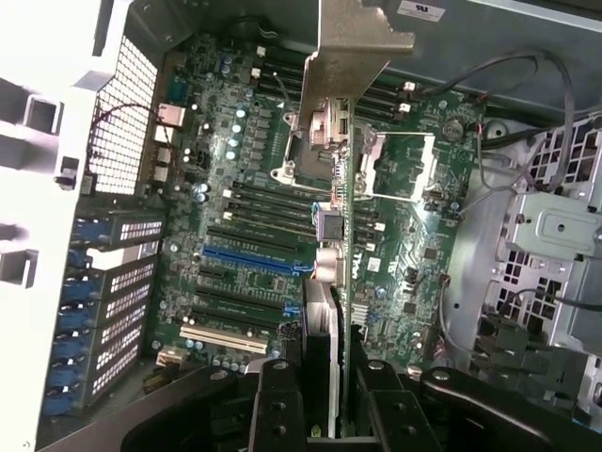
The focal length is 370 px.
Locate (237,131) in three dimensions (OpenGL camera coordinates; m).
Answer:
(-0.060, 0.096, -0.357)

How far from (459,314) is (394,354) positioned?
0.084 metres

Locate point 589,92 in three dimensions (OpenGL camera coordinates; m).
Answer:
(0.248, 0.118, -0.313)

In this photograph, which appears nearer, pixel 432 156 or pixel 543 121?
pixel 432 156

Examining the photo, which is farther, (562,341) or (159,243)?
(159,243)

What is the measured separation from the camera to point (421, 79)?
0.356 m

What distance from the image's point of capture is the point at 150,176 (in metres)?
0.348

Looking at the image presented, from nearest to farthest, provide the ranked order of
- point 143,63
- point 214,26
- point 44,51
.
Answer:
1. point 143,63
2. point 214,26
3. point 44,51

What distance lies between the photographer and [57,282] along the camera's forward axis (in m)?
0.218

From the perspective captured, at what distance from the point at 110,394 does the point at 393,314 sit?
0.874 feet

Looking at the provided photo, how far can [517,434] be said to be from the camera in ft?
0.270

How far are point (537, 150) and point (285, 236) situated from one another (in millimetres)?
257

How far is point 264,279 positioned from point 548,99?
1.047 ft

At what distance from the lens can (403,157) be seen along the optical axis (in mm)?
367

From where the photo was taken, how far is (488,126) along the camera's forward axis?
14.99 inches

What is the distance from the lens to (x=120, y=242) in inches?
10.79

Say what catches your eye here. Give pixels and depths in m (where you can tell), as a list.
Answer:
- green motherboard (235,188): 0.360 m
- bracket (356,46)
- CPU socket (394,165): 0.367 m
- gpu (344,236)

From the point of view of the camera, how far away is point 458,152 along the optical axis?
0.368 meters
